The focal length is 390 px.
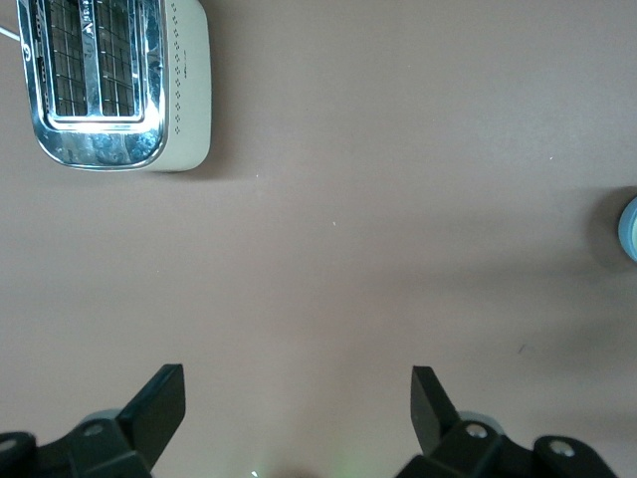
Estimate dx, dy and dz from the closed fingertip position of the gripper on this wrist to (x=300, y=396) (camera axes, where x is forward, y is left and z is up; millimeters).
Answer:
(486, 26, -197)

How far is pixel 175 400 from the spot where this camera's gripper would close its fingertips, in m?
0.049

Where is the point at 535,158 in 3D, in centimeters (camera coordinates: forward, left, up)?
(57.4, -32.1, 12.7)

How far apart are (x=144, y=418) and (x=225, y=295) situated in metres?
0.516

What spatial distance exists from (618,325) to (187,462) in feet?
2.497

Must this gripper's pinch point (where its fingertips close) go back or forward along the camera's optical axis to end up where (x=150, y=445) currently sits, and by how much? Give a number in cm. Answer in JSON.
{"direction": "back", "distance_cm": 4.0}

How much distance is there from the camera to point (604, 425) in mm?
641

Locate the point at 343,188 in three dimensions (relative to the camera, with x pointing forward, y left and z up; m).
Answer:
(0.590, -0.034, 0.083)

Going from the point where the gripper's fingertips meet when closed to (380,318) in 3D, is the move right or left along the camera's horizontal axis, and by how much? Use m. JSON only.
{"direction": "right", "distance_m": 0.106}

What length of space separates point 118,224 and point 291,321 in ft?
1.033

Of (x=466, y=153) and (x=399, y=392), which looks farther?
(x=399, y=392)

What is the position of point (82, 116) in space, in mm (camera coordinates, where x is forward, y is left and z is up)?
(433, 271, 144)

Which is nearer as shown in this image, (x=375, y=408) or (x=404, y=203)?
(x=404, y=203)

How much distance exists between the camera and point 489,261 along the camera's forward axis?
1.974ft

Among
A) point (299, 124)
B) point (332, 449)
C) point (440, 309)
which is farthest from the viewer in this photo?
point (332, 449)

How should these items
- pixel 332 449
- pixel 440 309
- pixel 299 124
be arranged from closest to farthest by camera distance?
pixel 299 124 < pixel 440 309 < pixel 332 449

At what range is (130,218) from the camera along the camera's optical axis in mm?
608

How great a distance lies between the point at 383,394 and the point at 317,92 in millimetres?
496

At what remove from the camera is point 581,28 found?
0.543 meters

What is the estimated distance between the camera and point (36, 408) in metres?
0.669

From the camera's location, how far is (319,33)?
0.554 m

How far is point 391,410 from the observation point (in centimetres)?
64.9

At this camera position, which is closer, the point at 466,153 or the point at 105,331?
the point at 466,153

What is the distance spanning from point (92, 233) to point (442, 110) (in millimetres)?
577

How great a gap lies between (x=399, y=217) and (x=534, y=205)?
0.678ft

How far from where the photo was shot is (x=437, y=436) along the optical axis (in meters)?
0.116

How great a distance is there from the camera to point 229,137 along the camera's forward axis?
1.910 ft
